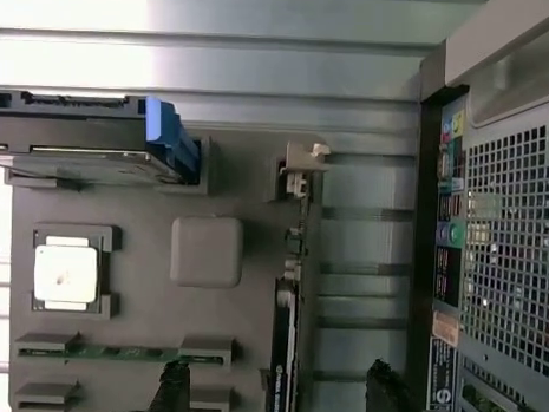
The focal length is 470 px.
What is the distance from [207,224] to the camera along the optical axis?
0.189 metres

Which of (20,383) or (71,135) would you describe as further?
(20,383)

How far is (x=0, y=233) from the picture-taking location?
326 millimetres

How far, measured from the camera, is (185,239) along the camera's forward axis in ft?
0.616

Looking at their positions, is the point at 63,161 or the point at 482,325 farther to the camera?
the point at 482,325

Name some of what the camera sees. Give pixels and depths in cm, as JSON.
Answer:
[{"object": "gpu", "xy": [286, 361], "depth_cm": 25.3}, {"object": "tray", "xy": [142, 200], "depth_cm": 32.3}, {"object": "CPU", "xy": [65, 274], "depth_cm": 30.5}, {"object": "green memory stick", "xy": [119, 351], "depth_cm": 31.0}]

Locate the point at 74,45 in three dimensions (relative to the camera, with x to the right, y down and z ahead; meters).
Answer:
(-0.143, -0.115, 0.333)

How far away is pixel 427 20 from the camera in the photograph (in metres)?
0.344

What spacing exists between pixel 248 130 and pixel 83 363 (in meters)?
0.192

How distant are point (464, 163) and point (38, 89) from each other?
29.5 cm

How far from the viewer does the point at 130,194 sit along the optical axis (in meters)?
0.323

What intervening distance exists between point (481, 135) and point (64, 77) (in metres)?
0.280

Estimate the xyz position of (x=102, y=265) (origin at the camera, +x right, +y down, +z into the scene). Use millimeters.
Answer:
(-118, 41, 313)

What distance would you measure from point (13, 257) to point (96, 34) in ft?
0.555

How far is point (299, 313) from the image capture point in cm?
25.5

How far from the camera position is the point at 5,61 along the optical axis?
1.085 ft

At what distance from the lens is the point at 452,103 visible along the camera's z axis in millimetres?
312
